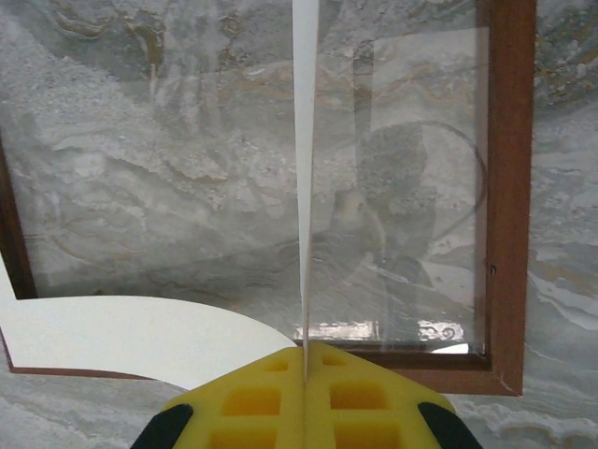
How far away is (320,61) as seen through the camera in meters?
0.194

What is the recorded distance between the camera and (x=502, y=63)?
0.559ft

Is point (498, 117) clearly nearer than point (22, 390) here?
Yes

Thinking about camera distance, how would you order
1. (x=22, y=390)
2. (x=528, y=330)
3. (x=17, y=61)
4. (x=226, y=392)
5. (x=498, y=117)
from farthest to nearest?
(x=22, y=390) → (x=17, y=61) → (x=528, y=330) → (x=498, y=117) → (x=226, y=392)

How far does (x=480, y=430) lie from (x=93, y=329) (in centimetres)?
25.4

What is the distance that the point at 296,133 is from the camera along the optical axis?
20.1cm

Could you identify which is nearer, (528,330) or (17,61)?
(528,330)

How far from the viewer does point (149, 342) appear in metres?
0.236

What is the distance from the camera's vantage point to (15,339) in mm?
254

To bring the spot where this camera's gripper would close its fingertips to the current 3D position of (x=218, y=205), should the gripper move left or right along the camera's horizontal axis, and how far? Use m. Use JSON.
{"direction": "left", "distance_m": 0.051}

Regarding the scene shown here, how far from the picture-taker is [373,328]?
0.218 metres

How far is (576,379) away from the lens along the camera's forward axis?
0.660 feet

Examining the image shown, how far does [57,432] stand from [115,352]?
111mm

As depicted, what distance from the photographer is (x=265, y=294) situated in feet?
0.746

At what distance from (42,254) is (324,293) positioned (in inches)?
7.86

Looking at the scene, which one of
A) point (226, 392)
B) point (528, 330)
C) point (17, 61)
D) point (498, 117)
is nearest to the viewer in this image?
point (226, 392)

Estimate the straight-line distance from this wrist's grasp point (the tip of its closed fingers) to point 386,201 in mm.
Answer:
128

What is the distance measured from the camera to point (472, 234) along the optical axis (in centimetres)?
19.7

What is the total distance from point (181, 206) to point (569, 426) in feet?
0.858

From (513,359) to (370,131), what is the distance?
14.3 centimetres

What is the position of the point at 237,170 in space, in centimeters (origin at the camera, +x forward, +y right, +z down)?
(21.5, -3.7, -3.2)

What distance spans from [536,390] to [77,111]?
1.058 ft

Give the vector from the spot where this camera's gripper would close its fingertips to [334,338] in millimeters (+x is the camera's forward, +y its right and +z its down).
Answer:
(131, 20, 34)

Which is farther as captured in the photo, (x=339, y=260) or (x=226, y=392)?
(x=339, y=260)

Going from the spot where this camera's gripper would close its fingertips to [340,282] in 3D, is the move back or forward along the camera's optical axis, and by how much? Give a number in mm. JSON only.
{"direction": "forward", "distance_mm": 123}

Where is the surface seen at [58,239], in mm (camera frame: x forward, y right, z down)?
(249, -166, 10)

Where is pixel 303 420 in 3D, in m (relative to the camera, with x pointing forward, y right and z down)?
(0.059, 0.000, 0.032)
